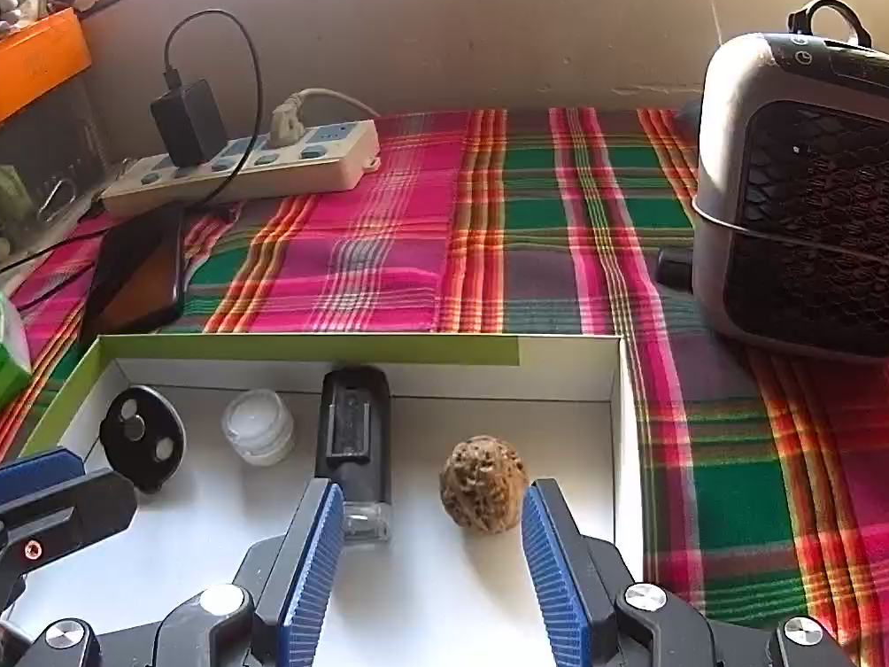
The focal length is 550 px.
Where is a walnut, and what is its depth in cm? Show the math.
Location: (483, 476)
Opposite edges: (471, 530), (494, 437)
Apparent size = sqrt((494 - 471)^2 + (530 - 437)^2) = 96 px
Real size: about 3.0 cm
Distance from the camera = focal length * real size / apparent size = 550 * 3.0 / 96 = 17.2 cm
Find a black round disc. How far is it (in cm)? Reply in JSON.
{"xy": [143, 436], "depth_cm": 20.4}
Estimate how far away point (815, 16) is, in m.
0.326
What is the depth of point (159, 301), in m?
0.298
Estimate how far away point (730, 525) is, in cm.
16.1
